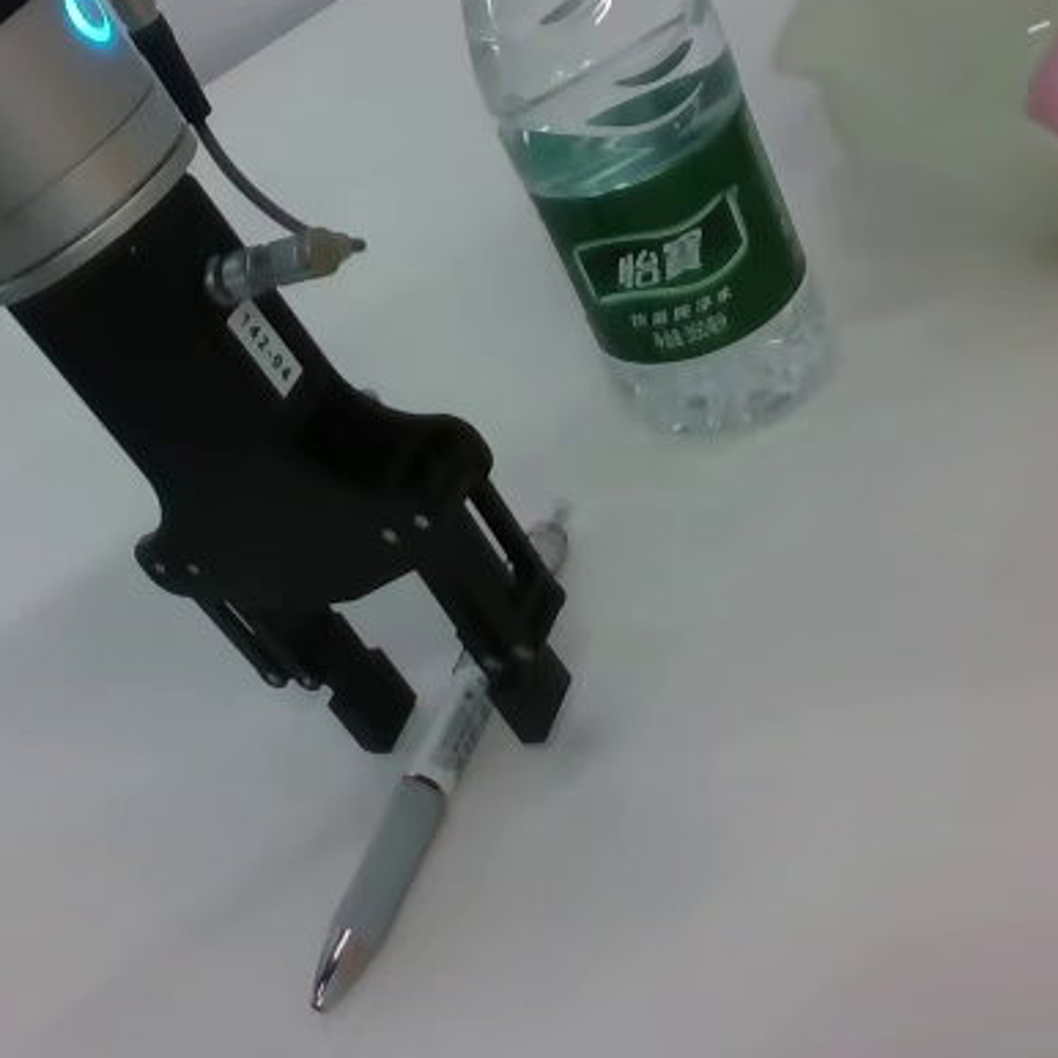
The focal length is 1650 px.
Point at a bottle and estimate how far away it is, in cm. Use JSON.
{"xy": [645, 154], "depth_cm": 39.3}
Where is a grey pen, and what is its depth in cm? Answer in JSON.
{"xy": [412, 842], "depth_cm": 36.7}
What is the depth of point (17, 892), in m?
0.42
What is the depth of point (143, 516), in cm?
54.4
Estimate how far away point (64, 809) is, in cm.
44.1
